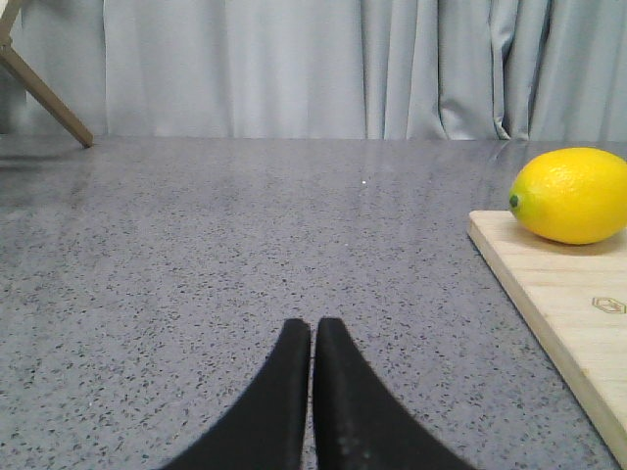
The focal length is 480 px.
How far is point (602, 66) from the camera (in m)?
0.689
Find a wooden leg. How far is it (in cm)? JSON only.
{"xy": [44, 96], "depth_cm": 53.8}
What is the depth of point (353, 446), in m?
0.065
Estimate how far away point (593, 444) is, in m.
0.199
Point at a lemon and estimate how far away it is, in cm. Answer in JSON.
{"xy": [573, 196], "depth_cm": 30.0}
